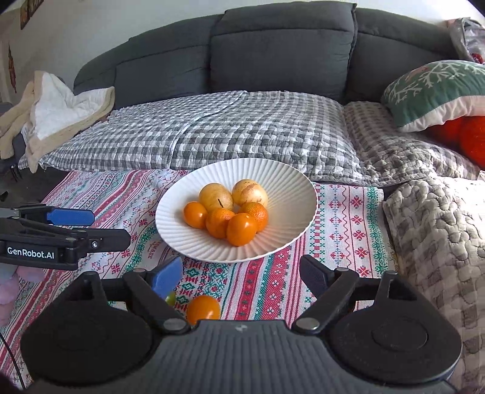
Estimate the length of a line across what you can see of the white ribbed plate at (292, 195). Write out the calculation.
Actual size ≈ 20.3 cm
Opposite edges: (156, 226), (316, 194)
Apparent size = sqrt((316 - 156)^2 + (226 - 194)^2) = 163 px
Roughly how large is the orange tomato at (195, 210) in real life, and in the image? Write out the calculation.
Actual size ≈ 3.2 cm
Opposite edges: (192, 227), (197, 201)
Apparent size = sqrt((197 - 192)^2 + (227 - 201)^2) = 26 px
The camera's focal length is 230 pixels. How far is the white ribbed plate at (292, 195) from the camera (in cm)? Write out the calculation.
Depth = focal length * actual size / apparent size = 230 * 20.3 / 163 = 28.6 cm
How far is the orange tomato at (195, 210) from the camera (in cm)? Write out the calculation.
Depth = focal length * actual size / apparent size = 230 * 3.2 / 26 = 28.3 cm
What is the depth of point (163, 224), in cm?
26.8
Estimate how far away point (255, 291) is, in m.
0.219
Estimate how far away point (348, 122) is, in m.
0.567
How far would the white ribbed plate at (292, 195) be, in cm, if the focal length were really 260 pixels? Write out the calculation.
Depth = focal length * actual size / apparent size = 260 * 20.3 / 163 = 32.4 cm
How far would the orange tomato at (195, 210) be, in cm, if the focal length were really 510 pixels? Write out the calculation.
Depth = focal length * actual size / apparent size = 510 * 3.2 / 26 = 62.8 cm
